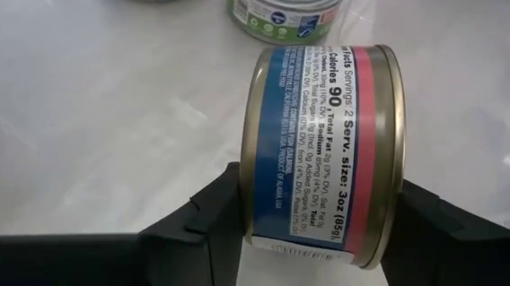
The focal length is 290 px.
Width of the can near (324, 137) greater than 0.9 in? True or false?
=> true
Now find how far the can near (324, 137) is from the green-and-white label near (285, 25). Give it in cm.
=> roughly 13.8 cm
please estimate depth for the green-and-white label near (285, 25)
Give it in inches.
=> roughly 7.7 in
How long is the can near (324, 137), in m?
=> roughly 0.068 m
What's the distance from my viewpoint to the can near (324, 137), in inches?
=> roughly 3.1 in
